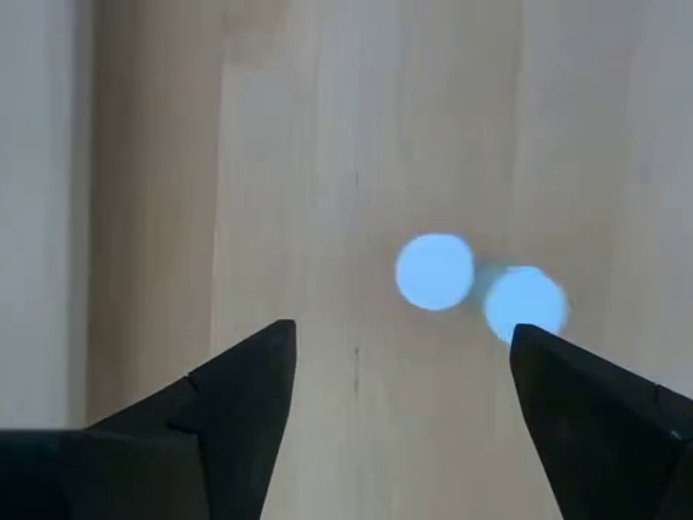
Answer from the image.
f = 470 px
[request] How much is the width of the white cap @ (435, 266)? Tell me briefly.
[reply] Width-wise, the white cap @ (435, 266) comes in at 1.0 in.
[request] Estimate how far from the lens the white cap @ (435, 266) is. Tell me briefly.
[reply] The white cap @ (435, 266) sits 6.3 in from the camera.
